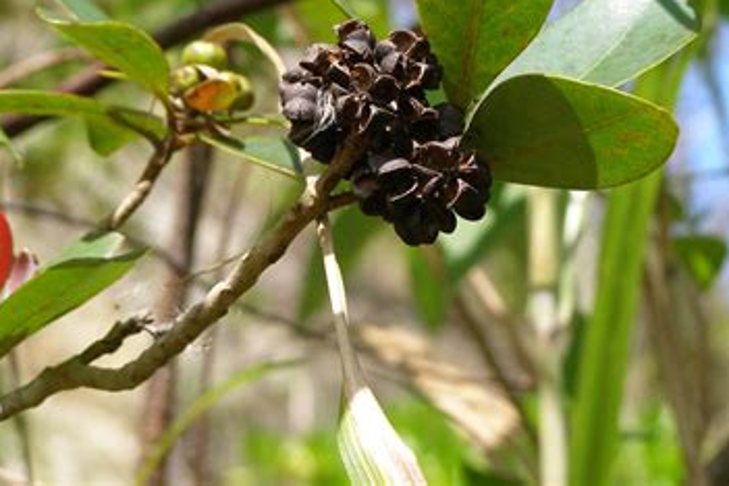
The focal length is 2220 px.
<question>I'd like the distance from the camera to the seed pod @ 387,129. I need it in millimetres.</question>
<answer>458 millimetres</answer>
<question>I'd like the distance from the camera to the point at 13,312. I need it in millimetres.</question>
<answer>511 millimetres</answer>
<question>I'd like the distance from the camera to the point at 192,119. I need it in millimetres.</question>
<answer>561 millimetres</answer>
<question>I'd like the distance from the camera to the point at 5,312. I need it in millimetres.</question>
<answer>509 millimetres</answer>
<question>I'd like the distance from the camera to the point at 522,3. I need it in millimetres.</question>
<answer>485 millimetres</answer>
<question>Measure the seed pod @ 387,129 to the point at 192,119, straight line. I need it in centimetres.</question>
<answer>11.5 centimetres</answer>
